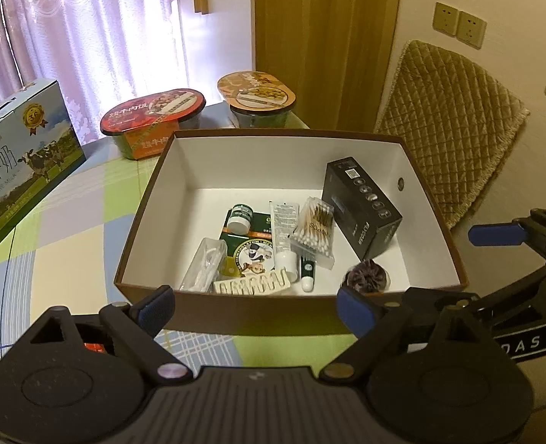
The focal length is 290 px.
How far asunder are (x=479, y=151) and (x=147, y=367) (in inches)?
31.71

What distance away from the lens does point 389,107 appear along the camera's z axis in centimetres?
82.4

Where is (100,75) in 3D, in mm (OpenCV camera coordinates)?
(-835, -728, 1074)

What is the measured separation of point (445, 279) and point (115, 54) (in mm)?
1490

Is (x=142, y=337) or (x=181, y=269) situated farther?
(x=181, y=269)

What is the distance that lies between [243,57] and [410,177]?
56.6cm

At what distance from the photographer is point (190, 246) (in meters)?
0.396

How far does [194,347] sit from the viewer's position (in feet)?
0.984

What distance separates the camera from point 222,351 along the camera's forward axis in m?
0.298

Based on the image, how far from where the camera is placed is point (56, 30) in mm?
750

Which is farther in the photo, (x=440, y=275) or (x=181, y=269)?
(x=181, y=269)

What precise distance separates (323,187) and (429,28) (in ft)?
2.143

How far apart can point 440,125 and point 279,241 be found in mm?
634

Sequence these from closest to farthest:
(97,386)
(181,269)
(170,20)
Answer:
(97,386), (181,269), (170,20)

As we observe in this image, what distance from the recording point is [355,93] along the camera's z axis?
2.805ft

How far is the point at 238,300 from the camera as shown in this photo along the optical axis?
22.7 centimetres

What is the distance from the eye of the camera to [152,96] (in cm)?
51.3

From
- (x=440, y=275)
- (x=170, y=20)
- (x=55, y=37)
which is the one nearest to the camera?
(x=440, y=275)

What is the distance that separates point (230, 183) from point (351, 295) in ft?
1.210

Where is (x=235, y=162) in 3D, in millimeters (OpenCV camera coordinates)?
(-57, -90, 422)

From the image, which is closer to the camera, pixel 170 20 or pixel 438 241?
pixel 438 241

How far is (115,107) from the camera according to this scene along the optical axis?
491 mm

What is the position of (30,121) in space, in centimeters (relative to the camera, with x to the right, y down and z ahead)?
(-43.7, -18.5, 34.9)
